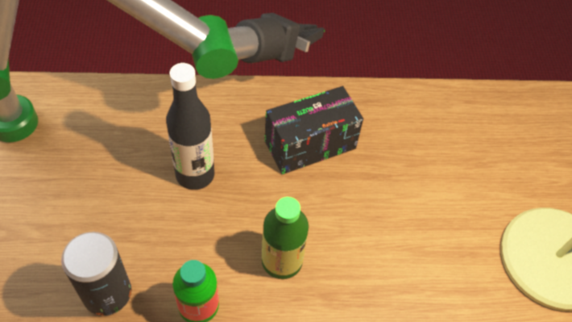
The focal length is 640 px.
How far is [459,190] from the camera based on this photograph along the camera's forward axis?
988mm

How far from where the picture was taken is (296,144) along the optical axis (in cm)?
93.2

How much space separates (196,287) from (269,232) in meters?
0.113

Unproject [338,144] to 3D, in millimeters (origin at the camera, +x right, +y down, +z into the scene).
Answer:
(81, -26, 984)

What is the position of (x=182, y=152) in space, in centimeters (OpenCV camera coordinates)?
(-14.3, -1.1, 88.4)

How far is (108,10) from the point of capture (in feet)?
7.022

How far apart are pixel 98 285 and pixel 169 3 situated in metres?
0.357

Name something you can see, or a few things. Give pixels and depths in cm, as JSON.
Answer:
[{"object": "box", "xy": [312, 129], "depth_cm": 93.7}, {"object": "bottle", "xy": [189, 131], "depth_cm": 84.6}, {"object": "can", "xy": [97, 273], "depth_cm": 75.4}]

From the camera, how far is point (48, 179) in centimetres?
96.2

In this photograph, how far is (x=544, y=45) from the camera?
2158 mm

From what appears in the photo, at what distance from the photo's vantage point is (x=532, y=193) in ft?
3.257

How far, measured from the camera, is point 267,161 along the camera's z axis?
3.280 feet

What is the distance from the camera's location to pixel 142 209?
3.090ft
